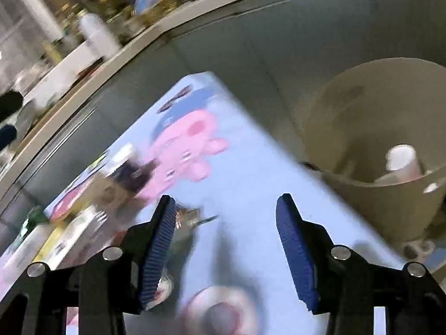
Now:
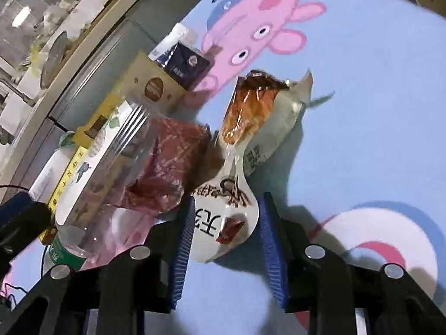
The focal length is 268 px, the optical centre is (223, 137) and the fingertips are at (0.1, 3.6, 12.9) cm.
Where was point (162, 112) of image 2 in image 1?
[114, 211]
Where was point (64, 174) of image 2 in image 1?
[43, 246]
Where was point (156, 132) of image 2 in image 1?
[110, 228]
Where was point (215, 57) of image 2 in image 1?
[153, 170]
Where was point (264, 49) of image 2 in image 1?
[184, 173]
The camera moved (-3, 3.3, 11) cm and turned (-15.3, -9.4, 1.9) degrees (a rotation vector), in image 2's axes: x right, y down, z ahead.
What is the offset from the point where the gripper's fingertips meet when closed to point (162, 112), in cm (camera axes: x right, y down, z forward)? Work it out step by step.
In image 1: (114, 211)
Lens distortion: too large to triangulate
Depth by eye ≈ 25.6 cm
Right of the camera = (x - centre x) * depth / focal length = (162 - 223) * 25.6 / 268 = -5.8 cm
Down from the camera = (y - centre y) * depth / focal length = (112 - 137) * 25.6 / 268 = -2.4 cm
From the fingertips = (right, down, depth) - fingertips = (-5.8, -2.4, 25.6) - (0.1, 3.6, 12.9) = (-5.9, -6.0, 12.7) cm
Between the fingers? no
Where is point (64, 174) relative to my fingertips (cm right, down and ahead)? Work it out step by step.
In image 1: (43, 246)
Lens distortion: too large to triangulate
Depth by eye ≈ 23.3 cm
Right of the camera ≈ -16.1 cm
Down from the camera ≈ 3.7 cm
From the fingertips = (right, down, depth) - fingertips = (-16.1, 3.7, 23.3) - (0.1, 3.6, 12.9) = (-16.2, 0.1, 10.4) cm
Between the fingers? no
